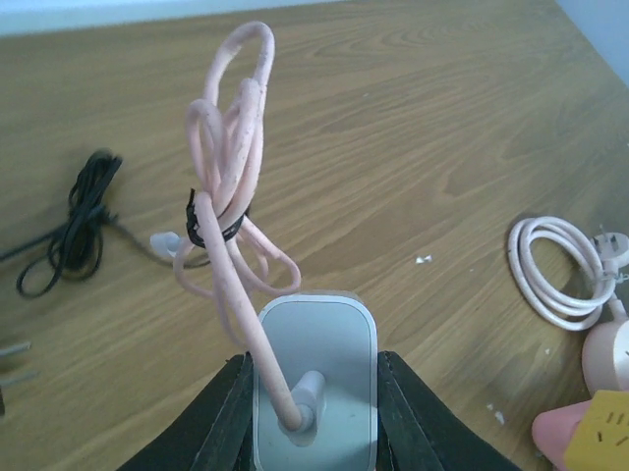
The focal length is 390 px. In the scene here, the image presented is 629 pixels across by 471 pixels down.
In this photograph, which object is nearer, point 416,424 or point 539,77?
point 416,424

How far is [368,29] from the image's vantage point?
0.393 meters

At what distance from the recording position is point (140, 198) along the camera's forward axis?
0.227 metres

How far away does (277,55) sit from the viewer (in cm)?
32.3

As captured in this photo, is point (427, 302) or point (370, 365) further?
point (427, 302)

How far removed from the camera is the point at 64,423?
17.2 centimetres

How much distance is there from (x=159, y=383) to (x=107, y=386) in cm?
2.4

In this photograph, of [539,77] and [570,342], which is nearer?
[570,342]

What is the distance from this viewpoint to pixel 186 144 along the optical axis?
254 millimetres

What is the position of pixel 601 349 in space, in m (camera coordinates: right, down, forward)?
(0.237, 0.091, 0.313)

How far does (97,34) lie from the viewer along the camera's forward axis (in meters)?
0.259

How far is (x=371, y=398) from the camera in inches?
3.14

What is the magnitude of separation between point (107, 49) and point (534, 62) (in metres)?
0.537

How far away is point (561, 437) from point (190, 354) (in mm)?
244

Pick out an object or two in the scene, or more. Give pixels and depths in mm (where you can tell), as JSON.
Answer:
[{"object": "black tie", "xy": [234, 230]}, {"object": "black cord", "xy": [74, 226]}, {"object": "white-grey rounded-rectangle adapter", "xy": [314, 353], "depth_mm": 82}]

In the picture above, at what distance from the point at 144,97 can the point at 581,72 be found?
25.27 inches

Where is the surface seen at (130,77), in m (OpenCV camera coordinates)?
(-0.123, -0.110, 0.257)

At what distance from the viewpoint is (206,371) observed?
206 millimetres
